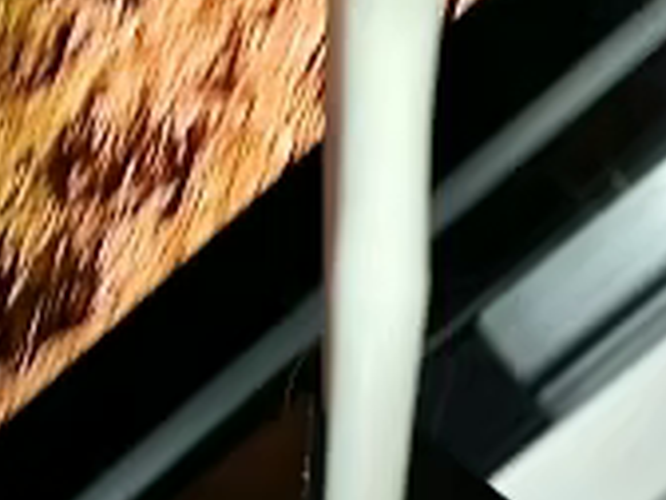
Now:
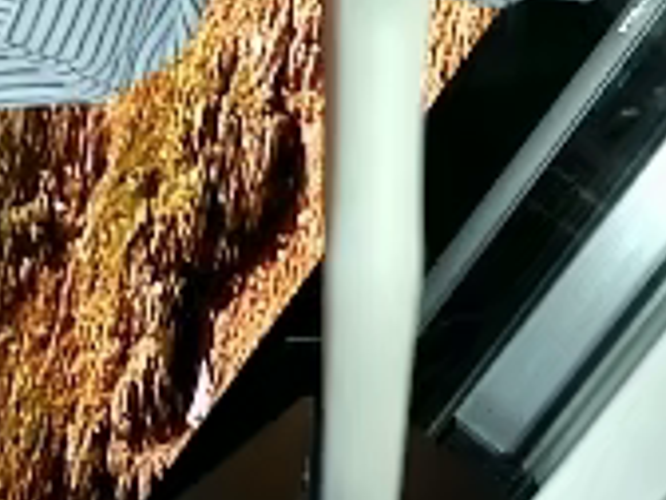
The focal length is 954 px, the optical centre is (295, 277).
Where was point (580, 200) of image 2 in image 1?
out of view
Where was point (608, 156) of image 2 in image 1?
out of view
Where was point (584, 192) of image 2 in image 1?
out of view
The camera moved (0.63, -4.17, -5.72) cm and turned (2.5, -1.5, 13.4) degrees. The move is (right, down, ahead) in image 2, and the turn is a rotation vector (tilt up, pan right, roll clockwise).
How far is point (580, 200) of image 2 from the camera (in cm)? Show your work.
Match in image 1: out of view, so can't triangulate
Depth by eye ≈ 35.8 cm
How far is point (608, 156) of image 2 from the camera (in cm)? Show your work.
Match in image 1: out of view, so can't triangulate
Depth by eye ≈ 35.6 cm
